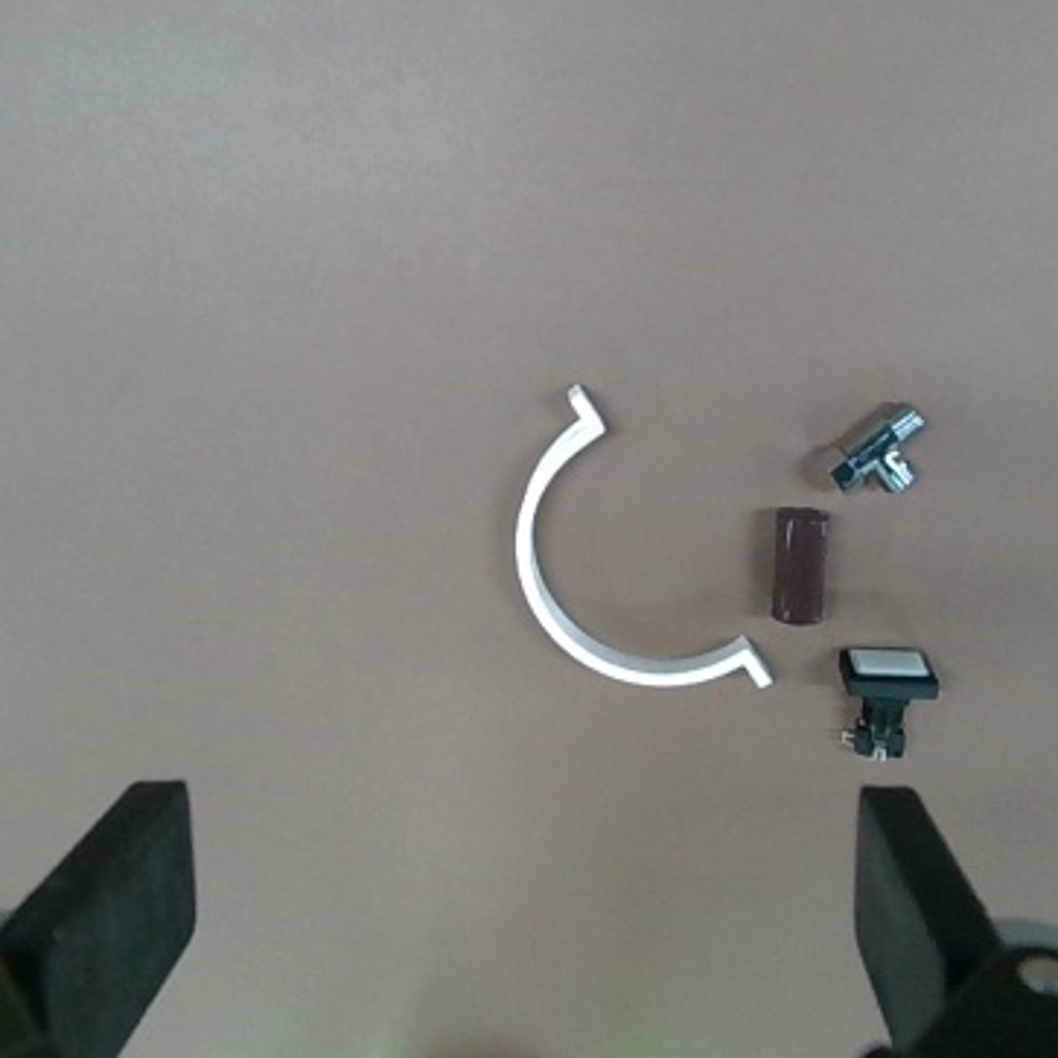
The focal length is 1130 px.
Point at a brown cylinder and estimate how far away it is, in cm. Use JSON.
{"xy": [802, 529], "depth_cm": 62.0}
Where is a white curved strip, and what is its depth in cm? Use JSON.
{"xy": [738, 657], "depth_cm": 63.8}
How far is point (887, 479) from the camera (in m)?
0.62
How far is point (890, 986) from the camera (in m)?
0.13
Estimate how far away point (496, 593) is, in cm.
65.6
